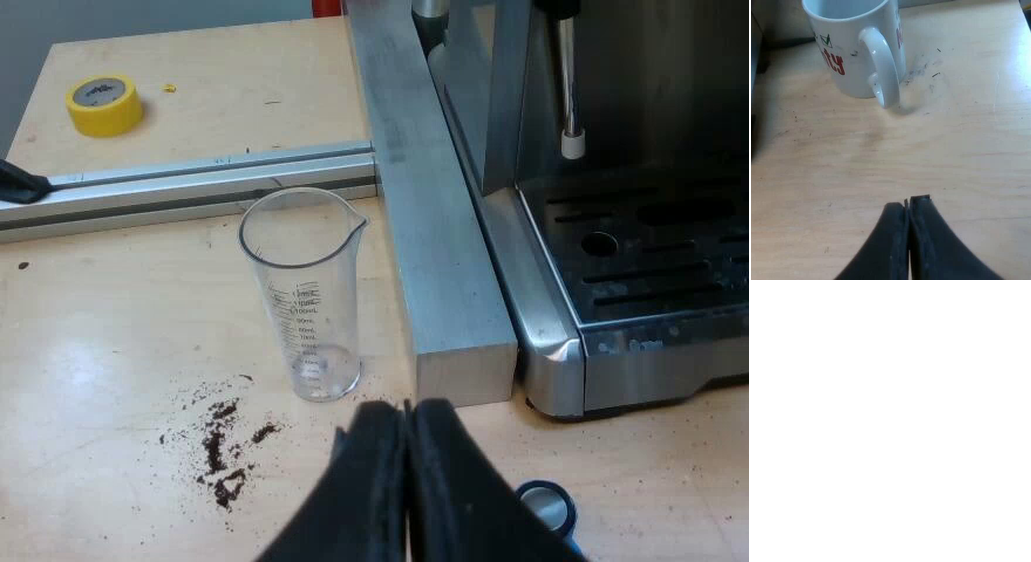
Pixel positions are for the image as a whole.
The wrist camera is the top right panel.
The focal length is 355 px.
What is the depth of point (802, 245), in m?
0.289
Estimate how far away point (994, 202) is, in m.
0.291
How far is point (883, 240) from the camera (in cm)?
8.4
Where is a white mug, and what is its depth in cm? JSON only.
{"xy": [856, 50], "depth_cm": 31.1}
